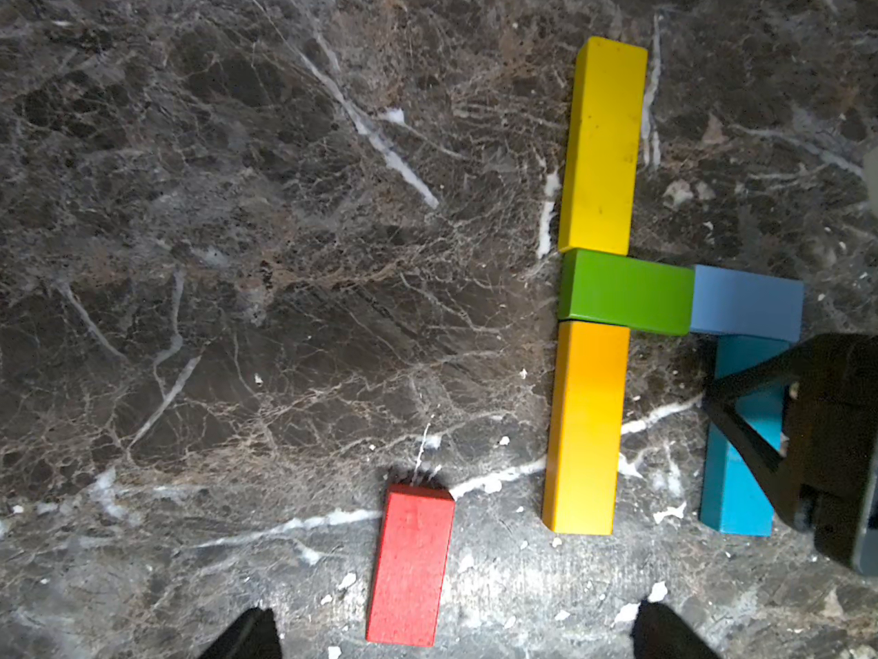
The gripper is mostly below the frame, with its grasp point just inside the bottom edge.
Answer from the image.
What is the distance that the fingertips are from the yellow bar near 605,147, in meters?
Around 0.197 meters to the yellow bar near 605,147.
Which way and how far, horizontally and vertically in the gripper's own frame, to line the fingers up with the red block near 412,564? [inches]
In the tool frame, pointing the fingers straight at the red block near 412,564 calls for a shift of 0.6 inches left and 3.0 inches down.
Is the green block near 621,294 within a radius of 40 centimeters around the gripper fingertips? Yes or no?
Yes.
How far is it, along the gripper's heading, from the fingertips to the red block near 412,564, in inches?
3.1 inches along the approach axis.
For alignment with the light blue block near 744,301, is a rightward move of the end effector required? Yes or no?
Yes.
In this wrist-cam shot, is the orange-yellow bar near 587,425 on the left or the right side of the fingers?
Right!
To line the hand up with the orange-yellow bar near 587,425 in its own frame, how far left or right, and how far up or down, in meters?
The gripper should go 0.063 meters right and 0.032 meters down.
